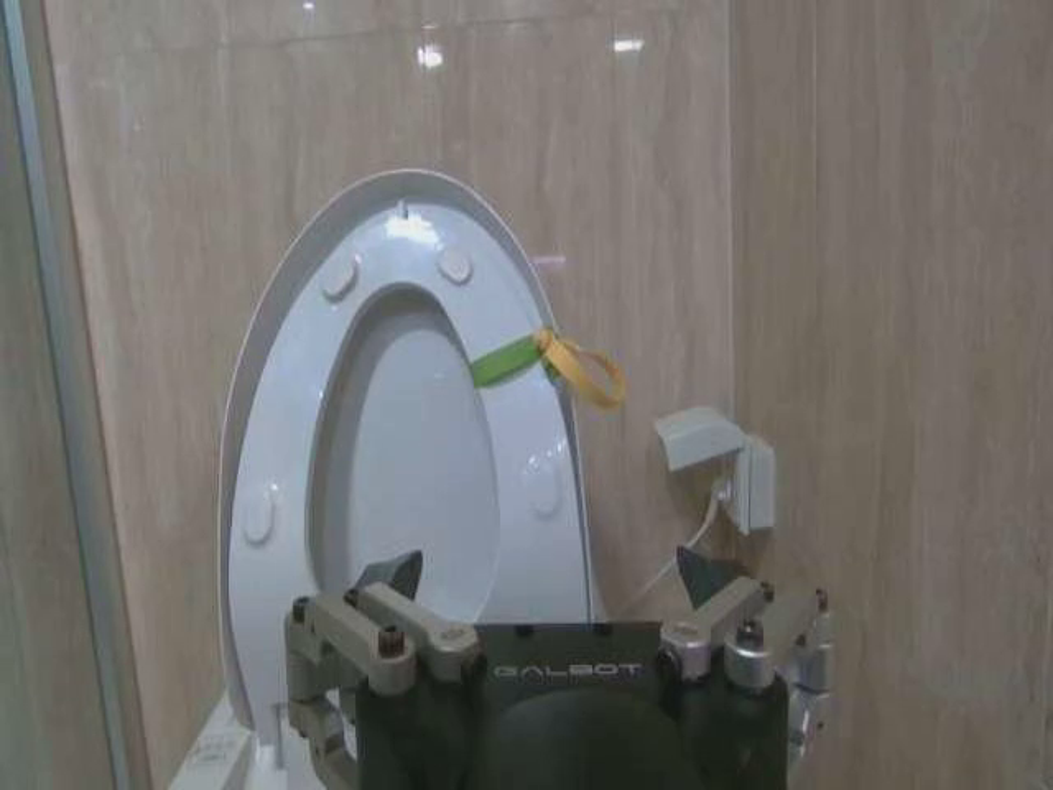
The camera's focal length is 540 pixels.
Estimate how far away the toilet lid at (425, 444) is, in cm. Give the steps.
True size ~ 37.0 cm
Edges: (221, 470), (572, 426)
Apparent size = sqrt((572 - 221)**2 + (470 - 426)**2) = 354 px
Distance from the camera = focal length * true size / apparent size = 540 * 37.0 / 354 = 56.4 cm
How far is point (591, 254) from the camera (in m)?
0.88
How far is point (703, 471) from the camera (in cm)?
93.1
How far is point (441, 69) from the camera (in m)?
0.84
